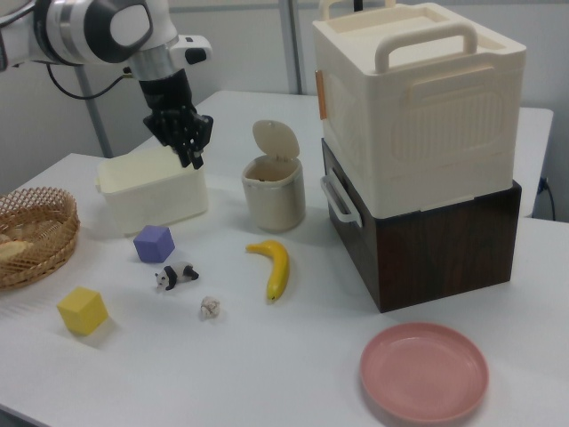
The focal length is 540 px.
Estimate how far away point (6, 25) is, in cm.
70.8
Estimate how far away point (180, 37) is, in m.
0.84
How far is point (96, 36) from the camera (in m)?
0.70
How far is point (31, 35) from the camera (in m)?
0.74
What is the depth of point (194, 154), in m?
0.93
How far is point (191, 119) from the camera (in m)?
0.88
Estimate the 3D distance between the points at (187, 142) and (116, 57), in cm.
21.8
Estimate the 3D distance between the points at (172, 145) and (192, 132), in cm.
4.7
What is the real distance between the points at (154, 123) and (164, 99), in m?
0.09
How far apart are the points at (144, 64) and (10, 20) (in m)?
0.18
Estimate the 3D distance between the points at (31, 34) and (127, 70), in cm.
14.7
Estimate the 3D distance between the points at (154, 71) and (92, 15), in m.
0.14
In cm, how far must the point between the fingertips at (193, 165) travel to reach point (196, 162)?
2.3
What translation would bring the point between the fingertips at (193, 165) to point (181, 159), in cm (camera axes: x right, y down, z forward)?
-1.8, -1.0, -1.2
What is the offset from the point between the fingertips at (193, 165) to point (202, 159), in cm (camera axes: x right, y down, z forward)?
1.9, -0.9, -1.7
